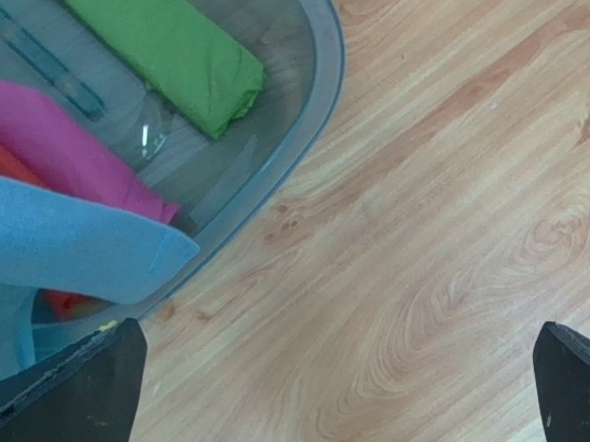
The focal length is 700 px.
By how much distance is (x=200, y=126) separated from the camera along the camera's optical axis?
1.426ft

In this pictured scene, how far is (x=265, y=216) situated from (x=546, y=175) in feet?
0.56

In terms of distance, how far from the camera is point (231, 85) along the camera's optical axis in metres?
0.41

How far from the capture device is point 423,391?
1.288 ft

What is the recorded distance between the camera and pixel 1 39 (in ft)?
1.47

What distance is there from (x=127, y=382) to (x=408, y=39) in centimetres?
35.6

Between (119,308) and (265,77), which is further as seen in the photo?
(265,77)

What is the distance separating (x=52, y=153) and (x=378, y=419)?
236mm

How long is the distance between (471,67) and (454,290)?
0.14 m

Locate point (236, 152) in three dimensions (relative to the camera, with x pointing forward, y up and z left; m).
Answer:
(0.428, 0.041, 0.034)

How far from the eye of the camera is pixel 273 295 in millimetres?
411

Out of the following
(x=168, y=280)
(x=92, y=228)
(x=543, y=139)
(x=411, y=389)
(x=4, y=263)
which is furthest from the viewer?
(x=543, y=139)

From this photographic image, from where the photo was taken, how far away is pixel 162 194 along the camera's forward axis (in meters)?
0.42

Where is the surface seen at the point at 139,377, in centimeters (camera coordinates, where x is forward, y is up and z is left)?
(14.7, -3.3, 3.2)

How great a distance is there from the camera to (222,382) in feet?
1.31

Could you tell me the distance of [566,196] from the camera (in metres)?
0.42

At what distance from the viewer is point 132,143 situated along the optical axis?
0.43 meters

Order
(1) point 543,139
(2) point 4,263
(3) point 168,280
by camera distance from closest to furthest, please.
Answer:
(2) point 4,263
(3) point 168,280
(1) point 543,139

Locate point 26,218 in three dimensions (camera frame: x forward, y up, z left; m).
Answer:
(0.209, 0.001, 0.078)

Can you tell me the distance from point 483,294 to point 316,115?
14.7cm

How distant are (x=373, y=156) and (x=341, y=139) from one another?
0.02 m

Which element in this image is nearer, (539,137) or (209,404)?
(209,404)

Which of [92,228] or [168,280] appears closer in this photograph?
[92,228]
